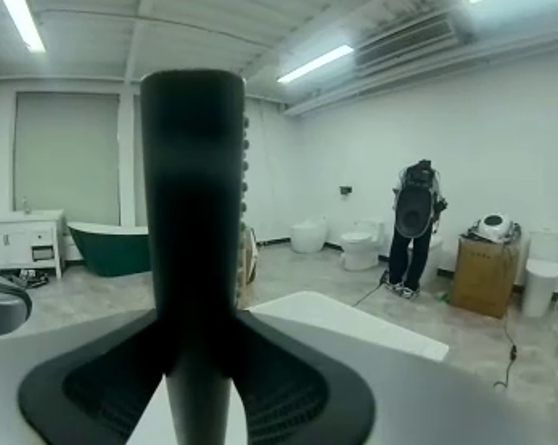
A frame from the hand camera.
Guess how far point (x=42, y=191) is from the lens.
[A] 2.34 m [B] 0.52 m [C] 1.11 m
[A]
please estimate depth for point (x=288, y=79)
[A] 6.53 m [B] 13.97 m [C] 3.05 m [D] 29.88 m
[C]
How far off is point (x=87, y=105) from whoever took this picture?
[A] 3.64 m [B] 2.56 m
[B]
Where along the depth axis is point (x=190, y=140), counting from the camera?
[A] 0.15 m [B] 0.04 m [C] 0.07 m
[C]
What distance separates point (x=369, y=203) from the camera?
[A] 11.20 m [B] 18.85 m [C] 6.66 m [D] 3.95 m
[D]
